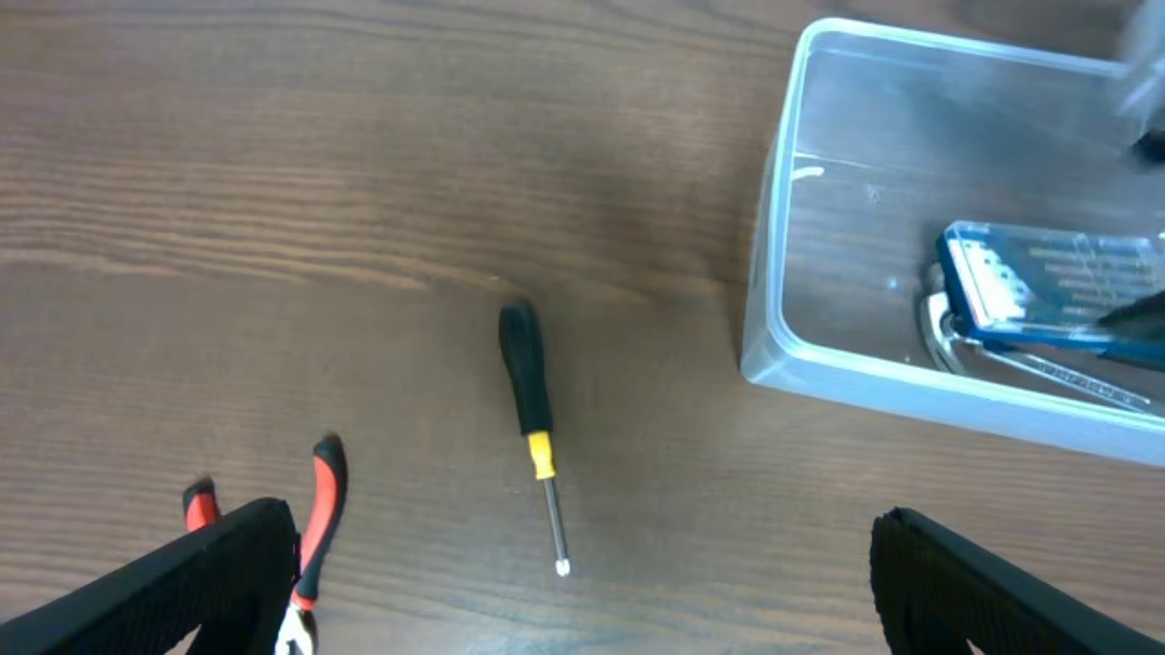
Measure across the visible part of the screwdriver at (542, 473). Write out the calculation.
True size ≈ 14.9 cm
Edge pixels: (514, 305), (560, 576)
Size in pixels = √((560 − 514)² + (576 − 305)²) = 275 px
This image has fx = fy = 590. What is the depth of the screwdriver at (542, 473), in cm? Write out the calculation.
Distance from the camera = focal length × true size ÷ size in pixels = 590 × 14.9 ÷ 275 = 32.0 cm
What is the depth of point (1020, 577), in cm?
7.0
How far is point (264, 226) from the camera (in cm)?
37.3
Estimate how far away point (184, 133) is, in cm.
39.6
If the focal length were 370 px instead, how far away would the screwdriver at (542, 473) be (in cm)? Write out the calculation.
Distance from the camera = focal length × true size ÷ size in pixels = 370 × 14.9 ÷ 275 = 20.0 cm
